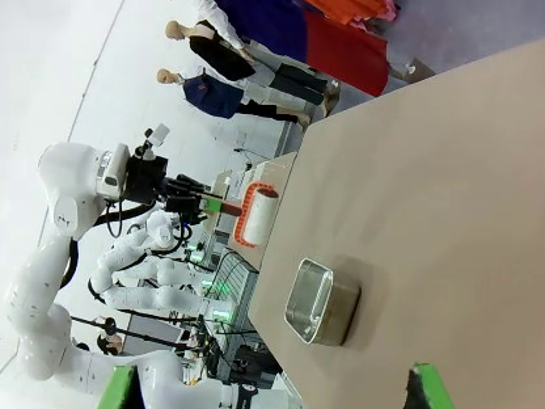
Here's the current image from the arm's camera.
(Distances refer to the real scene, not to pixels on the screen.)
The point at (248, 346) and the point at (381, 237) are 74.2 inches apart.
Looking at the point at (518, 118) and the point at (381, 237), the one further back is the point at (381, 237).
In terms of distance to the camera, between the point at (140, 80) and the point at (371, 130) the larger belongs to the point at (140, 80).
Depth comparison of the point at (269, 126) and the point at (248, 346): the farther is the point at (269, 126).
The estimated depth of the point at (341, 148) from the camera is 41.7 inches.
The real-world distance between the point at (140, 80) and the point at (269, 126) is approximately 57.6 inches.
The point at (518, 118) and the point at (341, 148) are 22.8 inches apart.
